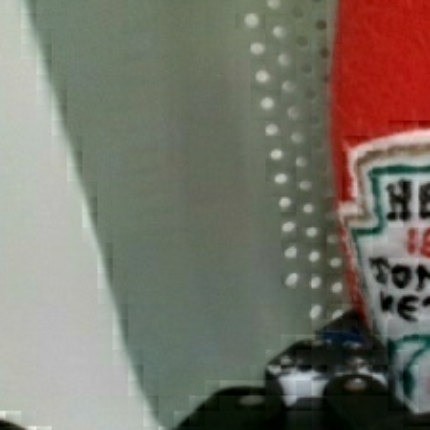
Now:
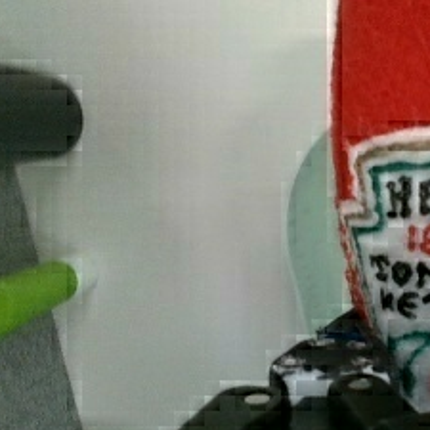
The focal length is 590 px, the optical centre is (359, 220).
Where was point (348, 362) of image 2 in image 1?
on the gripper
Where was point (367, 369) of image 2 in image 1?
on the gripper
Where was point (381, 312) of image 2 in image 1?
moved
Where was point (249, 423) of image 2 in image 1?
on the gripper
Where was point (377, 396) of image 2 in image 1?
on the gripper
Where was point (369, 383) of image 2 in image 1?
on the gripper
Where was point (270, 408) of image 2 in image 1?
on the gripper
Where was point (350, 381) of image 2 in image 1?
on the gripper
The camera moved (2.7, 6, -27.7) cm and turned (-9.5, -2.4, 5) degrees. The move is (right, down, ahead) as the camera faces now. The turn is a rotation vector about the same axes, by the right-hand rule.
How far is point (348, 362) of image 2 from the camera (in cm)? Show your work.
In image 1: it moves with the camera, so can't triangulate
Estimated depth: about 12.3 cm
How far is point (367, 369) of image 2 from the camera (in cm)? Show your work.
In image 1: it moves with the camera, so can't triangulate
Estimated depth: about 11.7 cm
